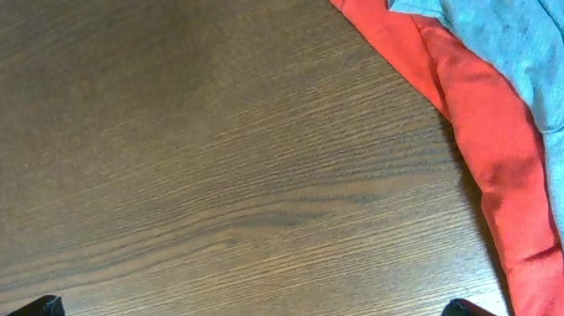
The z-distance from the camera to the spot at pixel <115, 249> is 0.283 meters.
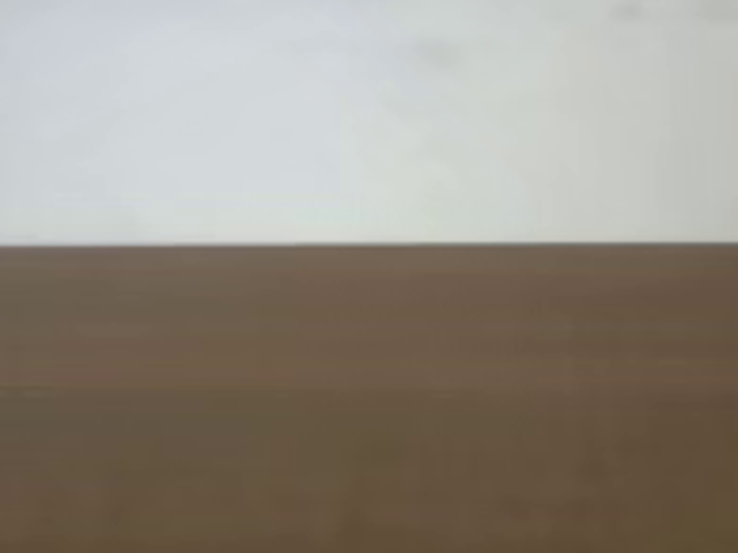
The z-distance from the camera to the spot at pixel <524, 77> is 0.591 meters.
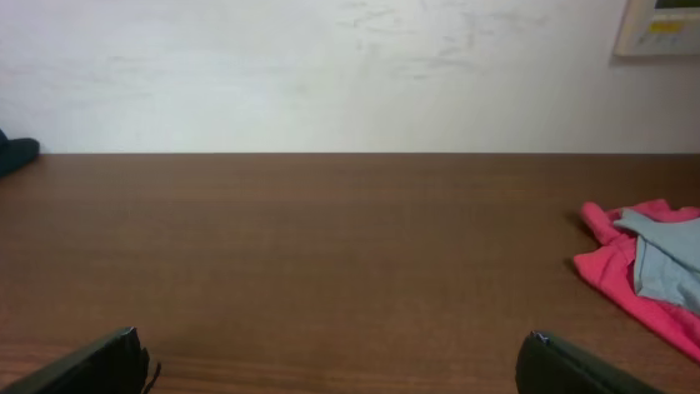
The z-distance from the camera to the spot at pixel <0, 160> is 0.563 meters.
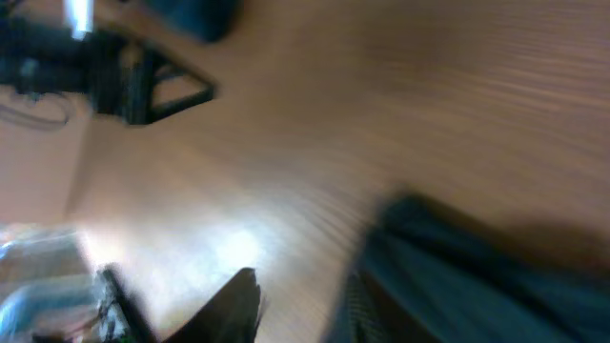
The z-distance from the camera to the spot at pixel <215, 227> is 0.420 meters.
